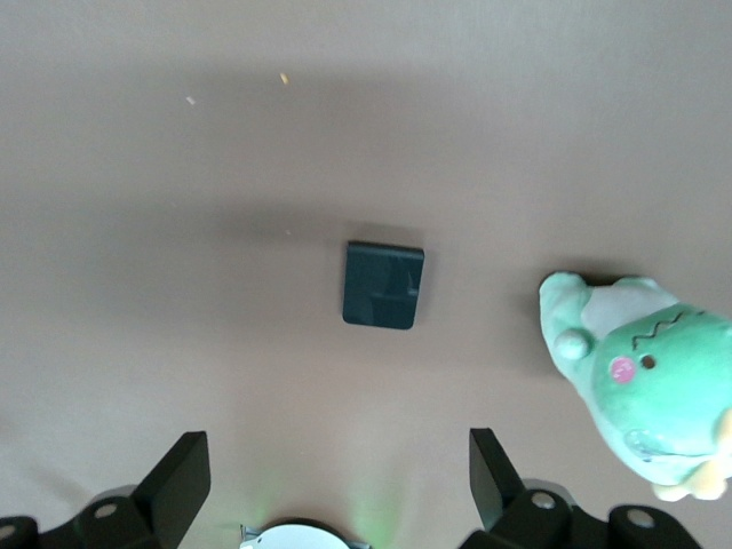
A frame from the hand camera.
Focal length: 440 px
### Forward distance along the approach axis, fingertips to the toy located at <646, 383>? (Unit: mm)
102 mm

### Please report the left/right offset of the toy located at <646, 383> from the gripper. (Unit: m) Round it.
Right 0.18 m

